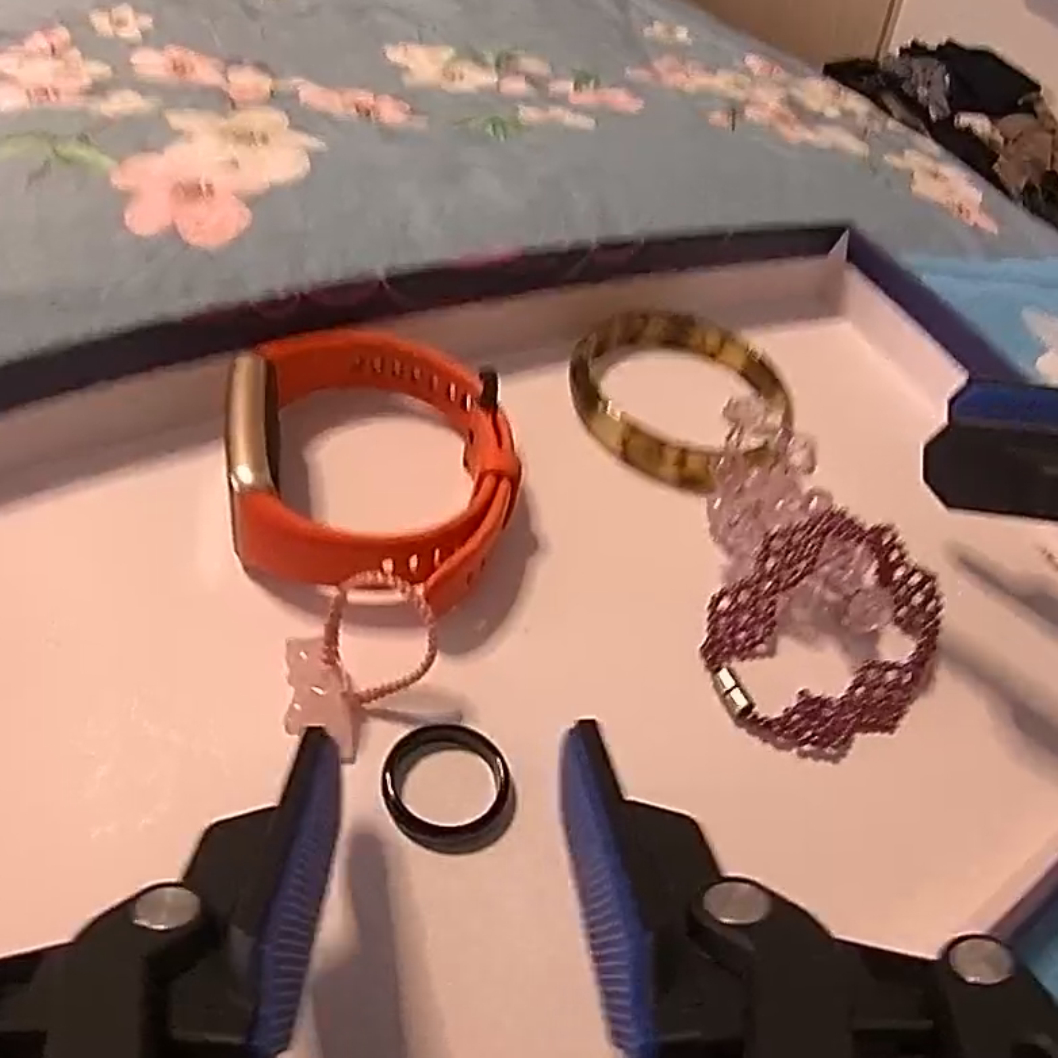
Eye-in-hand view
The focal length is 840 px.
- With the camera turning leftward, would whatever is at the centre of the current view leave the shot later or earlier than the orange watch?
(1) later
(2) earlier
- 2
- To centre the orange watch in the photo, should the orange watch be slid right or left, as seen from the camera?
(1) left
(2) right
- 2
